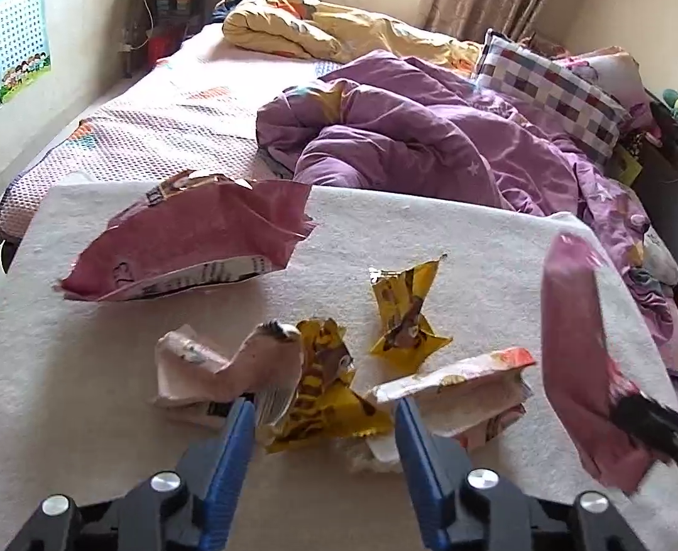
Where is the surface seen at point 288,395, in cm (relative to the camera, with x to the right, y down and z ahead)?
(-2.1, 5.1, 15.9)

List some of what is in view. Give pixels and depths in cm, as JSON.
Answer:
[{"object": "yellow quilt", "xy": [330, 29], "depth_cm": 147.9}, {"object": "small yellow wrapper", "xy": [405, 312], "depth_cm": 19.2}, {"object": "purple duvet", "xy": [424, 148], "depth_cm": 73.9}, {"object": "checked pillow", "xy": [550, 85], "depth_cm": 128.3}, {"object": "large pink bag", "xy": [191, 243], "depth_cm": 18.9}, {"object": "pale wrapper", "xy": [455, 394], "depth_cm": 16.5}]

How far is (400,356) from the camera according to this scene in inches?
7.58

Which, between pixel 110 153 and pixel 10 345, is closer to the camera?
pixel 10 345

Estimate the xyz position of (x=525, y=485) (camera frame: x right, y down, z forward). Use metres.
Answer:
(0.107, 0.115, 0.176)

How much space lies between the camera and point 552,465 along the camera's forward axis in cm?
18.7

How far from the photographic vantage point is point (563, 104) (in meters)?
1.28

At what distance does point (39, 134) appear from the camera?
4.767ft

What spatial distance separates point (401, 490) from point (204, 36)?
6.363 feet

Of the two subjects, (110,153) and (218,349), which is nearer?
(218,349)

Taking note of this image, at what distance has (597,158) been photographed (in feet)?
4.27

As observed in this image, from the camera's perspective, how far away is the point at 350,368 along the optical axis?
0.537ft

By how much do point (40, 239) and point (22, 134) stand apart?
1.86 metres

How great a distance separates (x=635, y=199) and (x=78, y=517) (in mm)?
1718

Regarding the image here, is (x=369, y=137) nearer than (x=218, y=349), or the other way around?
(x=218, y=349)

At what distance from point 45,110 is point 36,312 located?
2.06 meters

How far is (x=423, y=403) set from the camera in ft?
0.52

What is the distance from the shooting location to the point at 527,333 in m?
0.25
